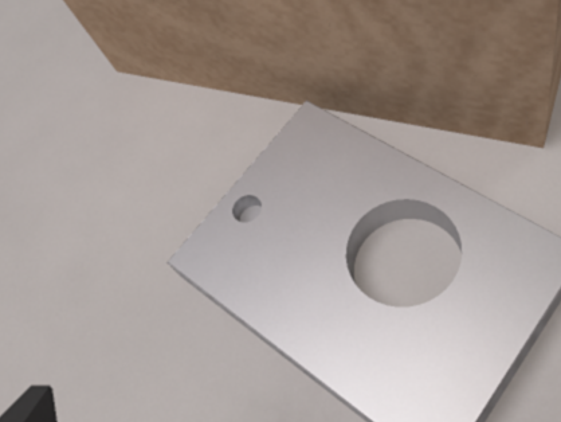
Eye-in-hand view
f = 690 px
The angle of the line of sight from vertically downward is 31 degrees.
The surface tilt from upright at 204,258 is 90 degrees.
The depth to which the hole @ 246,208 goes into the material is 0.7 centimeters.
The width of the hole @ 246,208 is 1.0 centimeters.
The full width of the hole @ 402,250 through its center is 3.3 centimeters.
